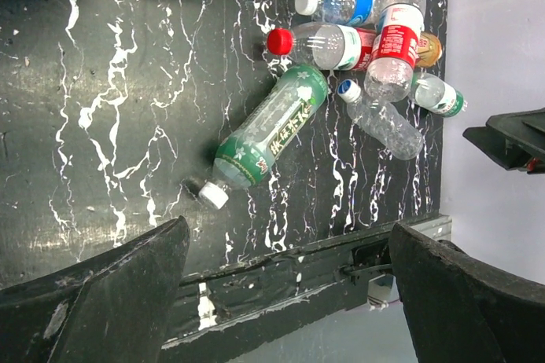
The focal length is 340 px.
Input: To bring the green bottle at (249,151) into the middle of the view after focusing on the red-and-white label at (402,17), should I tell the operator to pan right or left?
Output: left
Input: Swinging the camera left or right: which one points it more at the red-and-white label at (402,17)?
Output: right
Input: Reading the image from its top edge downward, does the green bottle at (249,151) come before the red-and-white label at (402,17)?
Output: no
